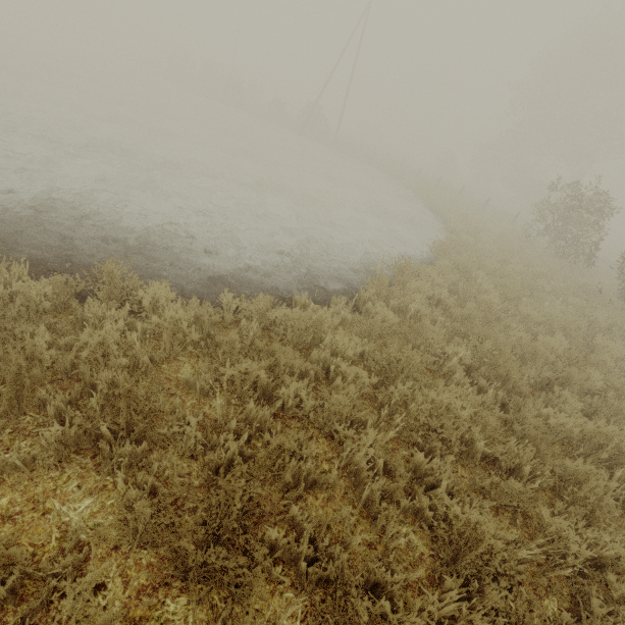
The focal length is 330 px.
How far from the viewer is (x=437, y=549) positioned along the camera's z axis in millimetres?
2773

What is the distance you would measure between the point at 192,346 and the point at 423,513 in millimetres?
3026

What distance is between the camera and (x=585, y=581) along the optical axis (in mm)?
2900

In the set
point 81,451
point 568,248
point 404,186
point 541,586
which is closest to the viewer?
point 81,451

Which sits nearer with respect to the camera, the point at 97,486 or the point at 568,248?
the point at 97,486

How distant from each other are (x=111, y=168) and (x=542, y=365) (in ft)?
36.7

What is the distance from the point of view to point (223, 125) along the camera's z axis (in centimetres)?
2285

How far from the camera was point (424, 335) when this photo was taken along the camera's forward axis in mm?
5097

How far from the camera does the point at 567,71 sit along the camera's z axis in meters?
31.8

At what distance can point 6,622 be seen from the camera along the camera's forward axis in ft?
6.08

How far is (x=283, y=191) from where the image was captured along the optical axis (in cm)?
1276

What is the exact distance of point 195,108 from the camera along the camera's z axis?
2604 cm

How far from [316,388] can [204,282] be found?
2683 mm

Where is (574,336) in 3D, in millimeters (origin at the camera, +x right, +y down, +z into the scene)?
(5774, 537, 7137)

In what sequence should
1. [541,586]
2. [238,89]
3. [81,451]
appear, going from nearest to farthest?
[81,451], [541,586], [238,89]

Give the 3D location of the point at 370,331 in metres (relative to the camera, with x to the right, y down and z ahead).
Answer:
(0.95, 0.32, 5.34)

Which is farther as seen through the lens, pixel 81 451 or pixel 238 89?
pixel 238 89

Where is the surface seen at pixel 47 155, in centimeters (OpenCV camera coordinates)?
(-665, -394, 827)

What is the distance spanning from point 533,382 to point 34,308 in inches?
287

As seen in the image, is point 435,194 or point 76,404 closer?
point 76,404
